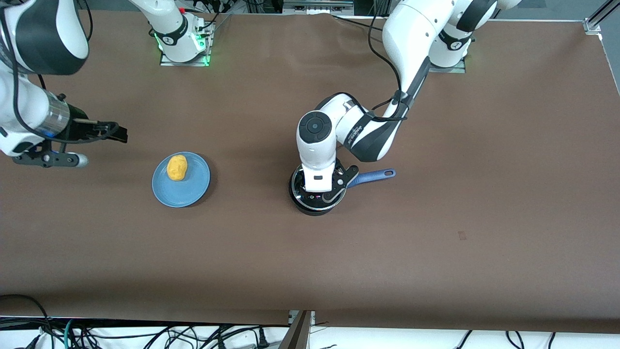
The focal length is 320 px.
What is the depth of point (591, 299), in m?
0.982
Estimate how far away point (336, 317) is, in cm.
95.9
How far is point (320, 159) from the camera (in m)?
0.702
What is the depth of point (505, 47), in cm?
128.3
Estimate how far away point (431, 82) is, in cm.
122.4
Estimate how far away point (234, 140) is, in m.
1.152
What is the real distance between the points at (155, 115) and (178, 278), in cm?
60.7
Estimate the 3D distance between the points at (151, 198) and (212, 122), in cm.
34.1
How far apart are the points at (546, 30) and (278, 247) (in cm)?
140.4
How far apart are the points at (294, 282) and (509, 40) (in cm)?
127.9
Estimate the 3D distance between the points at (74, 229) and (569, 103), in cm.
183.9
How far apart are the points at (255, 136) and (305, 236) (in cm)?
40.6
